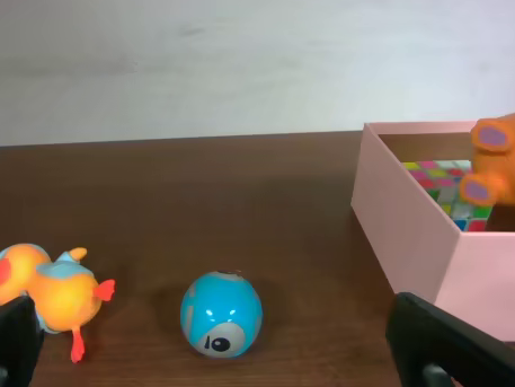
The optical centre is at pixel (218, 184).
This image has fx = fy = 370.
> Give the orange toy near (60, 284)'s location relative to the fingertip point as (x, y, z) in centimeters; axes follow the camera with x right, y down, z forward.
(-11.7, 4.1, 17.8)
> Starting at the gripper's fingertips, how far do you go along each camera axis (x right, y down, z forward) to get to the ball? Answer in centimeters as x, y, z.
(0.4, 5.1, 14.6)
